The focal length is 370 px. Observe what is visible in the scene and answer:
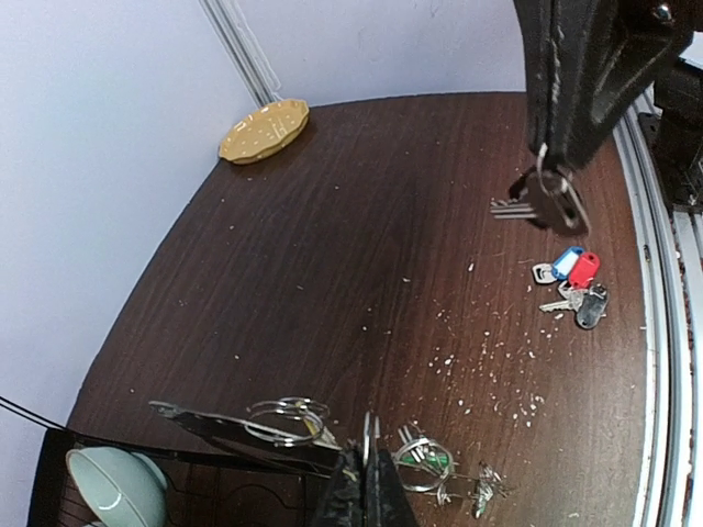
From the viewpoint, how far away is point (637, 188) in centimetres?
35.2

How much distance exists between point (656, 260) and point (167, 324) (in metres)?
0.602

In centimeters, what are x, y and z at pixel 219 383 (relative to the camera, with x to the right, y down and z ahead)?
(-16.0, 12.2, 37.9)

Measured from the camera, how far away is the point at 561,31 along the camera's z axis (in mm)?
69

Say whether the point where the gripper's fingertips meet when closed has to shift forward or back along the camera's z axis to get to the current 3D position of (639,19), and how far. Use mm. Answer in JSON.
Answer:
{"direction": "back", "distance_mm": 23}

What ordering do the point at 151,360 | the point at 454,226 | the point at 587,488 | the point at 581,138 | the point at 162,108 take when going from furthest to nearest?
1. the point at 162,108
2. the point at 151,360
3. the point at 454,226
4. the point at 587,488
5. the point at 581,138

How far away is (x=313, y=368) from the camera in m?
0.356

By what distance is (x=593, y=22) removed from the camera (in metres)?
0.062

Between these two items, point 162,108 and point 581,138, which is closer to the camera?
point 581,138

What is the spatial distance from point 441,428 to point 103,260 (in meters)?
0.541

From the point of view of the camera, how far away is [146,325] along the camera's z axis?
47.5cm

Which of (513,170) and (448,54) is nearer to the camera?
(513,170)

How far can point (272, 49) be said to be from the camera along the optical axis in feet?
2.175

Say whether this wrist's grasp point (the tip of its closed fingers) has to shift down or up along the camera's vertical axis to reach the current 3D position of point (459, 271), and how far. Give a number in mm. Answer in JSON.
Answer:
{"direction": "up", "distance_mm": 55}

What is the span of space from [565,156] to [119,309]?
0.637m

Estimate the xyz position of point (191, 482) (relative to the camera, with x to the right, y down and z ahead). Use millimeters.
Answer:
(-172, 210, 305)

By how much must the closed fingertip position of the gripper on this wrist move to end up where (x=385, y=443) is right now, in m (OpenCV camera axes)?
(0.018, 0.092, 0.199)

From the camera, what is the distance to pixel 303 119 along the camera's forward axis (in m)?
0.640

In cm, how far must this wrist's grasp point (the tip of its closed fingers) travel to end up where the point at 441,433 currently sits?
21.6

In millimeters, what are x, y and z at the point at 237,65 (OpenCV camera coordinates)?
(-271, -455, 686)

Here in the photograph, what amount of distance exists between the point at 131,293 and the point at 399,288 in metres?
0.452

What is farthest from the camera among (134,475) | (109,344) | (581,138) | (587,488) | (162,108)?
(162,108)

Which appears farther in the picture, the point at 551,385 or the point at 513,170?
the point at 513,170

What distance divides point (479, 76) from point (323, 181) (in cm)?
35.3

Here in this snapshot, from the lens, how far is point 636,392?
242 mm

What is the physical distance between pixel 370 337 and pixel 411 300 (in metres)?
0.055

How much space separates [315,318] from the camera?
391 millimetres
